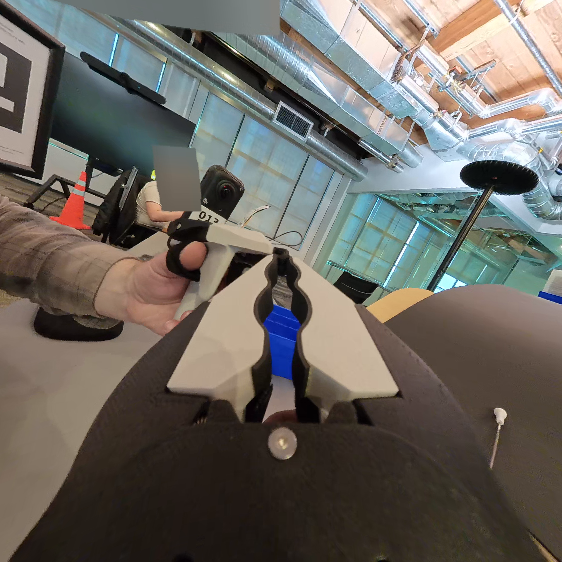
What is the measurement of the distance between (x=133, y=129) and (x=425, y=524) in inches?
159.64

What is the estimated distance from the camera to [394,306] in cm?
44.8

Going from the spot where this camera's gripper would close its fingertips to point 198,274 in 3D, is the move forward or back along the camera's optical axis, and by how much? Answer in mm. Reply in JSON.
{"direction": "forward", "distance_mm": 42}

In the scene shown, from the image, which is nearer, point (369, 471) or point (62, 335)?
point (369, 471)

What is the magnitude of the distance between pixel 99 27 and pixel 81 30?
253mm

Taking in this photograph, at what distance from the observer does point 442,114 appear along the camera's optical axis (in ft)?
8.27

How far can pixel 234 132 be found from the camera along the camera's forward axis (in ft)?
15.22

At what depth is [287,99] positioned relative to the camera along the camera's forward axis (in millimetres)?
4301

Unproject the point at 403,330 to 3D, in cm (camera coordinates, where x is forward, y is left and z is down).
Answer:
(39.5, -20.5, 8.2)

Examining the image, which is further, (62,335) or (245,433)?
(62,335)

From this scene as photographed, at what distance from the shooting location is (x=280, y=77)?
291.5 cm

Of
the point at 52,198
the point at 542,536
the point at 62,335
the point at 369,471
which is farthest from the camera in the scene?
the point at 52,198

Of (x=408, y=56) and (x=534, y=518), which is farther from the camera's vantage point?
(x=408, y=56)

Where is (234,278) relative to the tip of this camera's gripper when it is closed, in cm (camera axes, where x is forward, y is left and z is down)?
(6.3, 4.3, 1.3)

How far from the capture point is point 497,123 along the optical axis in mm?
2380

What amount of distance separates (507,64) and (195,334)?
3.95m

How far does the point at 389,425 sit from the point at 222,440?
0.128 ft

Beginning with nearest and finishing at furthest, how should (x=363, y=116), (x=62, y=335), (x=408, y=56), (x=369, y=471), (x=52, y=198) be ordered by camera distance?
(x=369, y=471)
(x=62, y=335)
(x=408, y=56)
(x=363, y=116)
(x=52, y=198)

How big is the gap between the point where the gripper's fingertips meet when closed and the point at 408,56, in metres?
3.47

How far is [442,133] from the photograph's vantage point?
2786mm

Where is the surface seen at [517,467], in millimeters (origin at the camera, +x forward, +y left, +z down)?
(224, -225, 176)

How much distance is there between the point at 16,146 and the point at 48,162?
4.80m

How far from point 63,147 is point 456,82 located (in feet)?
17.92

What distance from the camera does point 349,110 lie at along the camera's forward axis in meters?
3.06

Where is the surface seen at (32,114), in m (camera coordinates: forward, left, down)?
(0.540, 0.570, -0.381)

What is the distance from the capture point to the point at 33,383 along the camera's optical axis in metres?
0.31

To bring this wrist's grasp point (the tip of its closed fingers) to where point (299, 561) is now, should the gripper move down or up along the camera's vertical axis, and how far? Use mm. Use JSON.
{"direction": "down", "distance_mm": 58}
